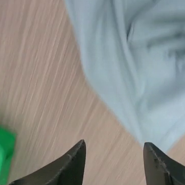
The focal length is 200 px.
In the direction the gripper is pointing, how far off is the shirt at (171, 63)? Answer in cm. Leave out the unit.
17.1
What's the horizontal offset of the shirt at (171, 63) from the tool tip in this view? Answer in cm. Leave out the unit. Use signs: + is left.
-8.0
